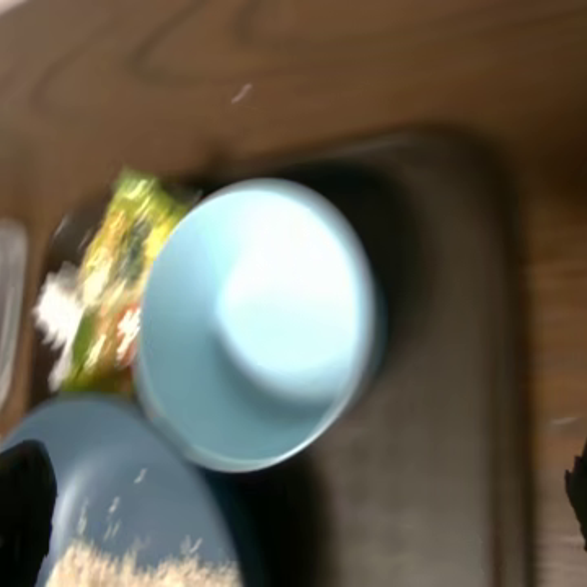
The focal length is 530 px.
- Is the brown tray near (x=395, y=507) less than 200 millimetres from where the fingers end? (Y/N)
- Y.
